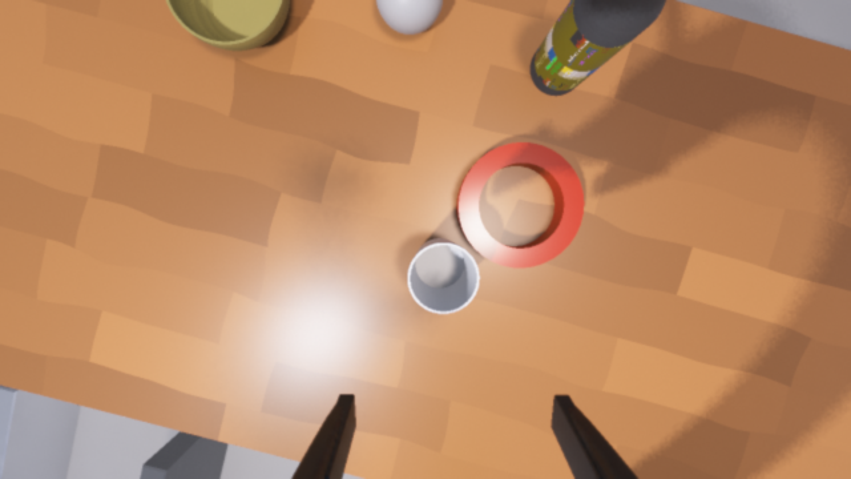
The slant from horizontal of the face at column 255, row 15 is 0 degrees.
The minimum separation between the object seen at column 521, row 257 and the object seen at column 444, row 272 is 9 millimetres.
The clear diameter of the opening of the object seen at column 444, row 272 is 51 millimetres.
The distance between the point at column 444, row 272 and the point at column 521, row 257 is 73 millimetres.
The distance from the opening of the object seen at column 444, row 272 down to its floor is 72 millimetres.
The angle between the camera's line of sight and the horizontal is 85 degrees.
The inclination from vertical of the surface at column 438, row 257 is 90 degrees.
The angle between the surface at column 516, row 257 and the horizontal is 0 degrees.
